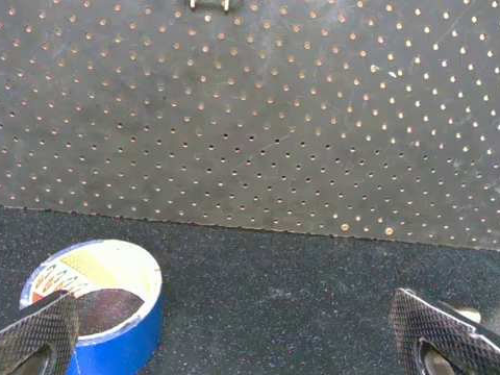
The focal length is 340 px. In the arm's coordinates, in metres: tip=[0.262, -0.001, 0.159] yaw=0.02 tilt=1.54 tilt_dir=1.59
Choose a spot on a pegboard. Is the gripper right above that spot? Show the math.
Pegboard: at (360, 119)
Going straight down, the gripper lands: below the image
Error right in the image: about 0.118 m
Error up in the image: about 0.251 m
Image right, in the arm's axes = (cos(yaw), sin(yaw)) = (cos(0.02), sin(0.02)) = (1.000, 0.020)
Image up, in the arm's axes = (-sin(yaw), cos(yaw)) = (-0.020, 1.000)
Move = error right * image right + error up * image up = 0.118 * (1.000, 0.020) + 0.251 * (-0.020, 1.000) = (0.113, 0.253) m
New position = tip + move = (0.262, -0.001) + (0.113, 0.253) = (0.375, 0.252) m
Length of the move = sqrt(0.113^2 + 0.253^2) = 0.277 m
Lined up (within 0.02 m)? 0.277 >= 0.02, so no
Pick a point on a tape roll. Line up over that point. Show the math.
Tape roll: at (106, 270)
Going straight down, the gripper lands: below the image
Error right in the image: about -0.093 m
Error up in the image: about 0.135 m
Image right, in the arm's axes = (cos(yaw), sin(yaw)) = (cos(0.02), sin(0.02)) = (1.000, 0.020)
Image up, in the arm's axes = (-sin(yaw), cos(yaw)) = (-0.020, 1.000)
Move = error right * image right + error up * image up = -0.093 * (1.000, 0.020) + 0.135 * (-0.020, 1.000) = (-0.096, 0.133) m
New position = tip + move = (0.262, -0.001) + (-0.096, 0.133) = (0.166, 0.132) m
Length of the move = sqrt((-0.096)^2 + 0.133^2) = 0.164 m
Lined up to begin with (within 0.02 m)? 0.164 >= 0.02, so no
